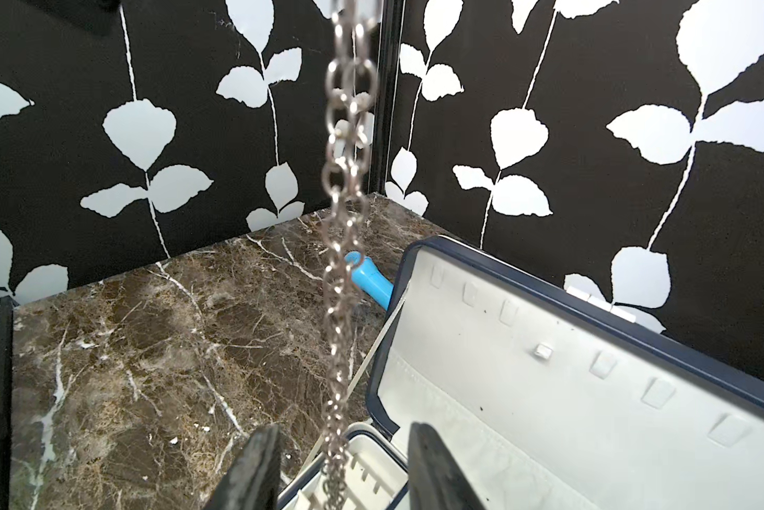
Query: Which way is the blue cylinder @ (368,281) from the fingertips, left or right, and how far?
Result: 4 centimetres to the right.
Query: what's the forward distance to the blue cylinder @ (368,281) from the fingertips along the gripper's pointing direction
Result: 38 centimetres.
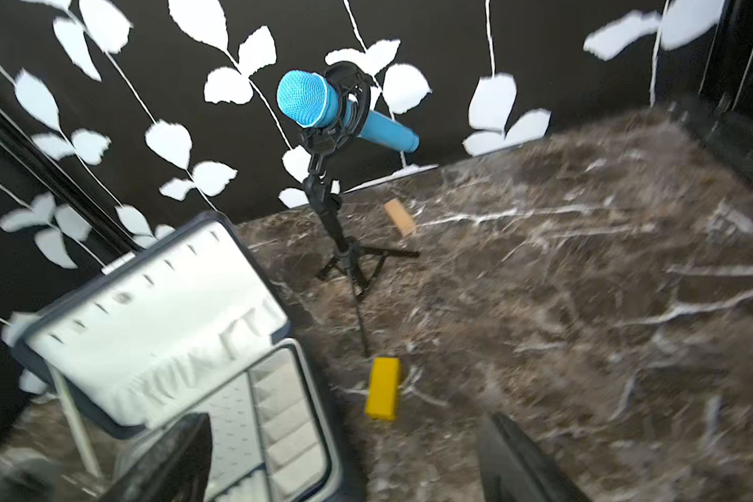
Query: Which way is the jewelry box @ (154,322) from the fingertips, left or right, and how far?
Result: 20 centimetres to the left.
Query: what's the forward distance to the jewelry box @ (154,322) from the fingertips along the gripper's pointing direction
Result: 22 centimetres.
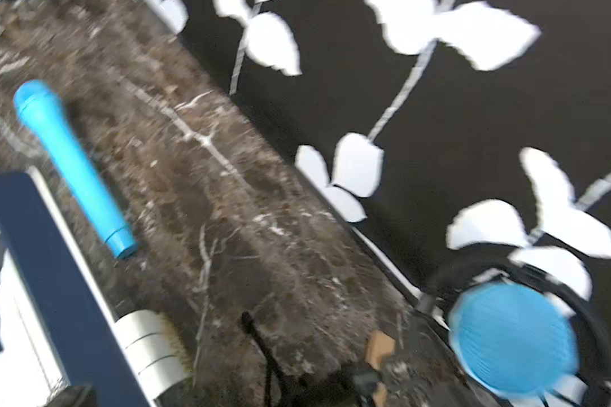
Query: Which way is the light blue cylinder from the fingertips, left or right, and how far?
Result: 21 centimetres to the left.
Query: what's the forward distance to the light blue cylinder from the fingertips along the gripper's pointing direction
Result: 32 centimetres.
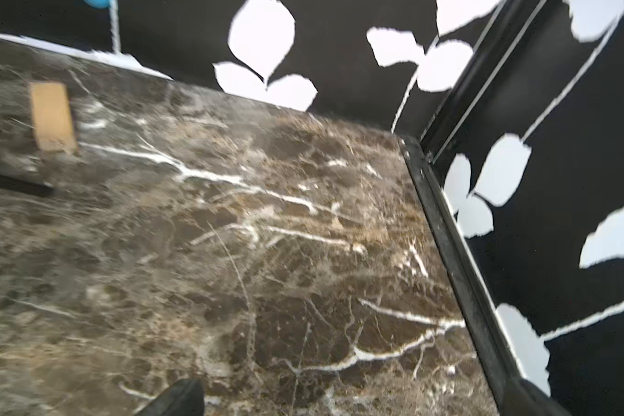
Query: Which way is the tan block @ (51,116) from the fingertips, left or right, and how far?
Result: 27 centimetres to the left.
Query: what's the forward distance to the tan block @ (51,116) from the fingertips along the gripper's pointing direction
Result: 22 centimetres.
